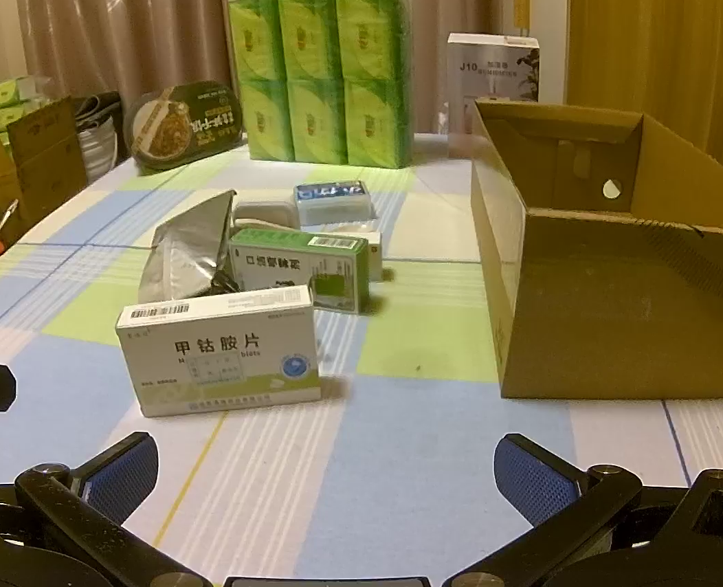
[request] is the spot at 173,6 behind the carton seen at 638,258 depth-wise
[reply] yes
[request] Is the camera more than 100 cm away from the spot at 22,45?
[reply] yes
[request] In terms of distance from the camera, does the spot at 568,188 exceed the spot at 12,45?
[reply] no
[request] Roughly how much farther back than the spot at 603,537 is the spot at 280,394? Report lengths in cm. Tell me briefly.
[reply] About 25.2 cm.
[request] please estimate depth for the spot at 150,20
Report lengths in cm. Answer in a sentence.
[reply] The spot at 150,20 sits about 153.7 cm away.
[request] Give me the direct distance from the spot at 603,537 to the carton seen at 638,258. Report lengths in cm. Tell me briefly.
[reply] About 23.0 cm.
